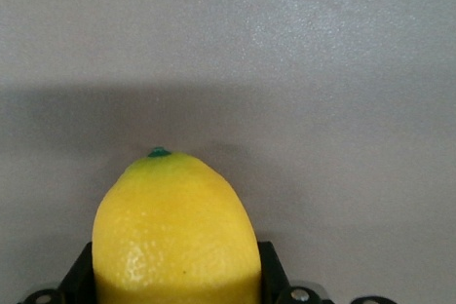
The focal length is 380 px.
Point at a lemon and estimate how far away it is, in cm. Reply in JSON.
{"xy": [177, 265], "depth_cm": 10.9}
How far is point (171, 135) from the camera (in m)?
0.167
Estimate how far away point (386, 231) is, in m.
0.172
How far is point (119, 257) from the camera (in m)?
0.115
